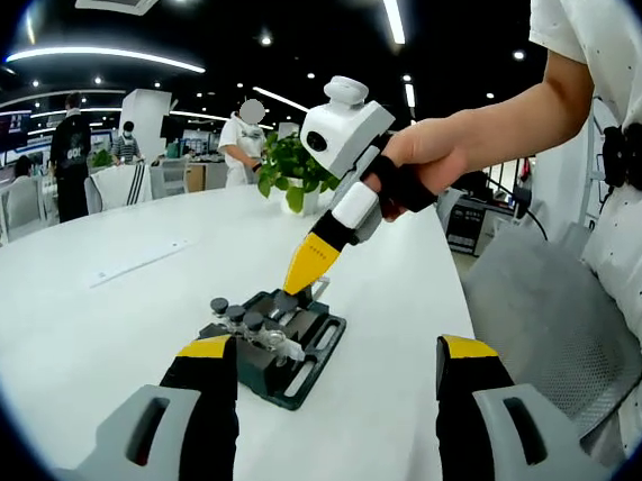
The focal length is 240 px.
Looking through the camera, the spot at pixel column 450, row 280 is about 17.3 inches away.
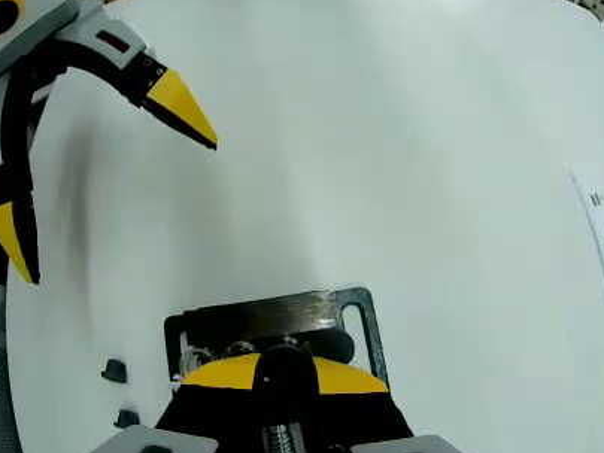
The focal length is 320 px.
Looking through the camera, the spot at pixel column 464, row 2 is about 13.8 inches away.
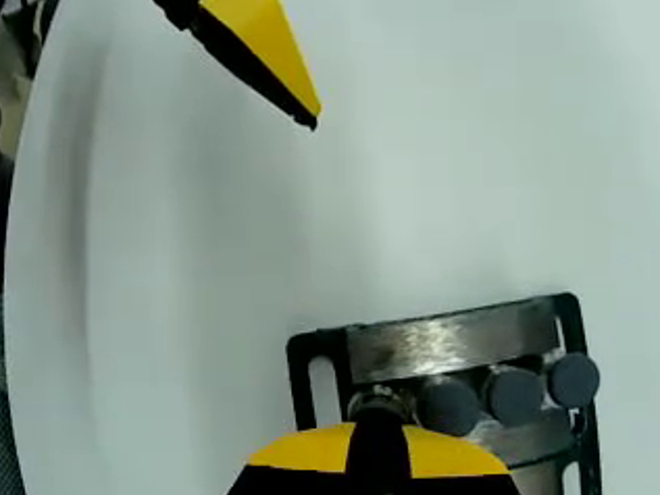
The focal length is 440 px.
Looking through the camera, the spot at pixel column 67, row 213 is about 9.0 inches away.
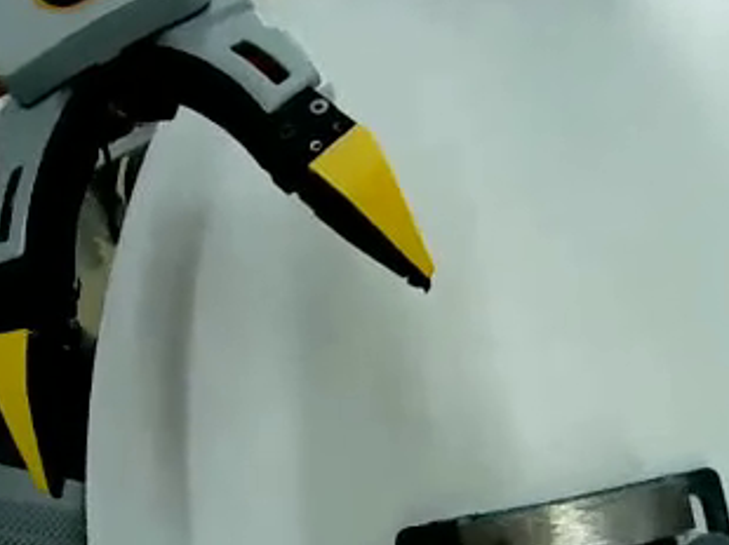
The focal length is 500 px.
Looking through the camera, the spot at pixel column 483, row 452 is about 7.6 inches away.
